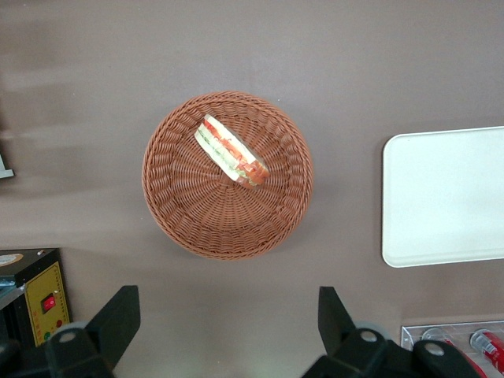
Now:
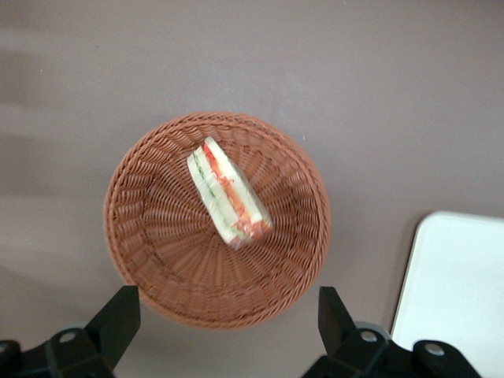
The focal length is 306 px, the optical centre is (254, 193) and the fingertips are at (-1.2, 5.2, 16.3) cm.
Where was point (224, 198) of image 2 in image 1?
[226, 153]
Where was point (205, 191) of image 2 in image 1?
[212, 152]
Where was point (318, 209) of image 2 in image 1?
[299, 150]
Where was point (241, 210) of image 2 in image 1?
[240, 156]
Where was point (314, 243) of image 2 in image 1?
[302, 177]
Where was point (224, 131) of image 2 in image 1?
[217, 107]
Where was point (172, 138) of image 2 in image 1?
[180, 121]
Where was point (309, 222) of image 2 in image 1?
[295, 162]
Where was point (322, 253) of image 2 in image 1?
[310, 182]
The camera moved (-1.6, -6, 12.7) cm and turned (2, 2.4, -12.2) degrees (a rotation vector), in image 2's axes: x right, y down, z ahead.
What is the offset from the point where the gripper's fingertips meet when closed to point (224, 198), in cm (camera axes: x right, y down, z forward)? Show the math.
Match in image 1: (226, 153)
Lens distortion: small
With the camera's turn undone = (226, 153) rotated by (-2, -2.4, 12.2) degrees = (221, 157)
Shift in y = 157 - 198 = -41 px
Pixels from centre = 157 - 193 = -36 px
Depth = (focal length * move down - pixels from centre * move ahead) / shift = (306 * (-6) - (-36) * 12.7) / (-41) = (-1836 - (-457.2)) / (-41) = -1378.8 / (-41) = 33.6 cm
Right of the camera = (x - centre x) * depth / focal length = (224 - 254) * 33.6 / 306 = -3.3 cm
Down from the camera = (y - centre y) * depth / focal length = (198 - 193) * 33.6 / 306 = 0.5 cm
From the fingertips = (right, down, depth) - fingertips = (-3.3, 0.5, 33.6) - (-1.2, 5.2, 16.3) = (-2.1, -4.7, 17.3) cm
Would the fingertips close on that exact spot? no
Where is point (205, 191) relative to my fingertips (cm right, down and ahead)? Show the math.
Match in image 1: (212, 152)
Lens distortion: small
With the camera's turn undone = (212, 152) rotated by (-2, -2.4, 12.2) degrees = (208, 153)
Shift in y = 153 - 191 = -38 px
Pixels from centre = 153 - 193 = -40 px
Depth = (focal length * move down - pixels from centre * move ahead) / shift = (306 * (-6) - (-40) * 12.7) / (-38) = (-1836 - (-508)) / (-38) = -1328 / (-38) = 34.9 cm
Right of the camera = (x - centre x) * depth / focal length = (205 - 254) * 34.9 / 306 = -5.6 cm
Down from the camera = (y - centre y) * depth / focal length = (191 - 193) * 34.9 / 306 = -0.2 cm
From the fingertips = (right, down, depth) - fingertips = (-5.6, -0.2, 34.9) - (-1.2, 5.2, 16.3) = (-4.4, -5.4, 18.6) cm
Would the fingertips close on that exact spot? no
